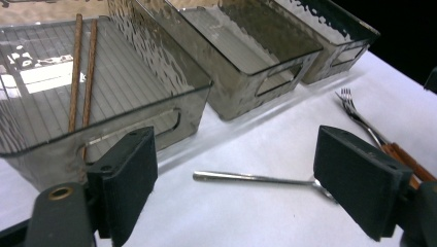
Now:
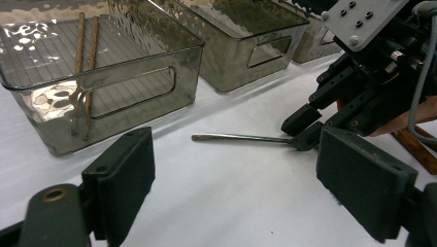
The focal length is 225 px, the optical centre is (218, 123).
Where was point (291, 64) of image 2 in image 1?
[299, 85]
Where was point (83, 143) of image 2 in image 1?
hidden
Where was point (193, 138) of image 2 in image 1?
[194, 177]
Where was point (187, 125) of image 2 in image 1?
[188, 160]
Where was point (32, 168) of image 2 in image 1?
[23, 214]
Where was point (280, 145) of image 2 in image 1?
[283, 186]
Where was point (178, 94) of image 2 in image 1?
[181, 128]
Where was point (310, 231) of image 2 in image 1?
out of view
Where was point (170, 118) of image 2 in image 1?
[171, 152]
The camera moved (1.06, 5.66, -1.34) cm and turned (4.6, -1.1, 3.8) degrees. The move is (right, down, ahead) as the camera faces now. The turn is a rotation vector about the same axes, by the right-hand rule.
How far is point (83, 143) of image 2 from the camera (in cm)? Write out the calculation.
Match in image 1: hidden, so can't triangulate
Estimated depth ≈ 19.4 cm
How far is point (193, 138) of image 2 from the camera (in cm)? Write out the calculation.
Match in image 1: (194, 177)
Lens distortion: small
Corrected for the turn = (194, 177) rotated by (-4.6, 1.1, -3.8) degrees = (202, 198)
Shift in y = 198 − 138 = 60 px
Pixels from centre = 198 − 123 = 75 px
Depth = (focal length × move down − pixels from centre × move ahead) / shift = (225 × 5.66 − 75 × (-1.34)) / 60 = (1273.5 − (-100.5)) / 60 = 1374 / 60 = 22.9 cm
